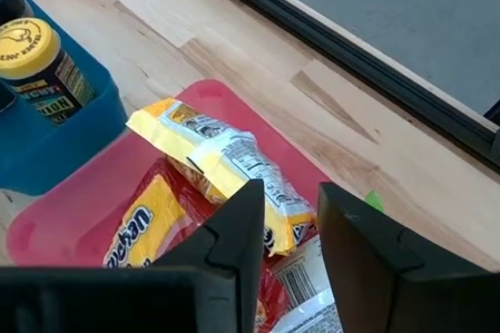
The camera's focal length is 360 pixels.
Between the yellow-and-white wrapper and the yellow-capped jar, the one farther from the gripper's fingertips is the yellow-capped jar.
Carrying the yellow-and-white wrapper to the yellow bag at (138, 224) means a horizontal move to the left in the frame.
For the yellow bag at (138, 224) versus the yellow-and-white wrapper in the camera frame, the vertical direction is down.
